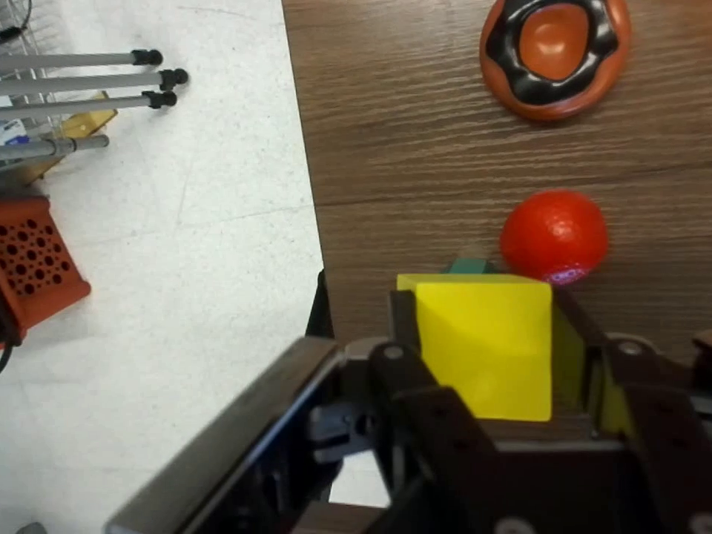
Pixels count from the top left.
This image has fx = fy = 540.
(1) What is the depth value of the yellow block located at column 483, row 348, in centimeters? Tell me briefly.
Solution: Roughly 15.5 cm.
(2) camera to pixel column 53, row 131 distance pls
Report lengths in centimeters. Tell me briefly.
Solution: That's 103.9 cm.
(3) depth check: pixel column 142, row 309 beyond pixel column 213, row 115? (Y/N)
Solution: Y
(4) Checking: how far is pixel column 402, row 442 from my camera right now, in centimeters? Tell me briefly.
Solution: The camera is 10.0 cm from pixel column 402, row 442.
(5) What's the z-distance of pixel column 311, row 108 from the camera, in centimeters? Tell me briefly.
Solution: About 27.8 cm from the camera.
(6) Depth of pixel column 13, row 325 from the viewer, in centimeters? Tell me briefly.
Solution: Its depth is about 107.1 cm.
